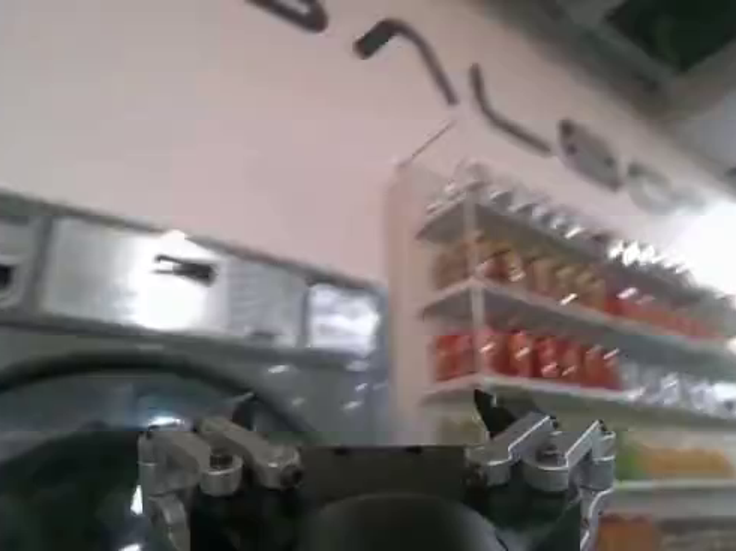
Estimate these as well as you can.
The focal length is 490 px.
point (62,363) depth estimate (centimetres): 47.0
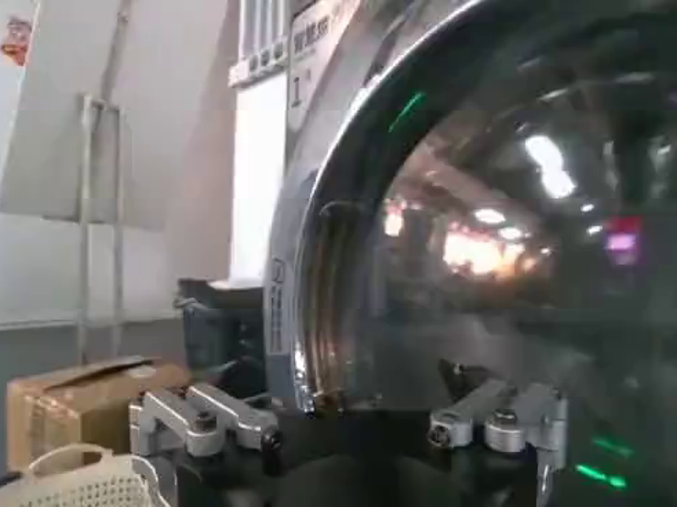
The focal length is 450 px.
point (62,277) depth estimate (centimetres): 287.6
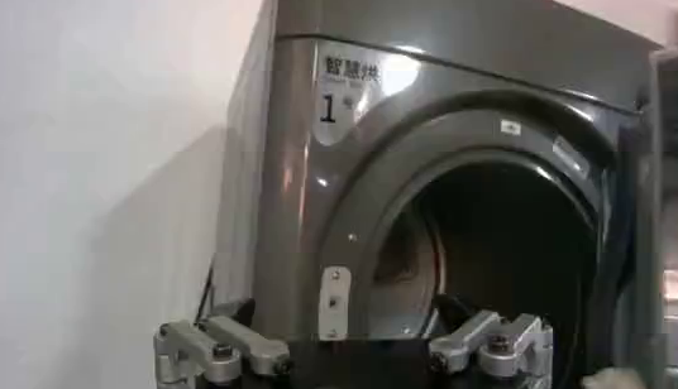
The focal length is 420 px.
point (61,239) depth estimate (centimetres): 97.2
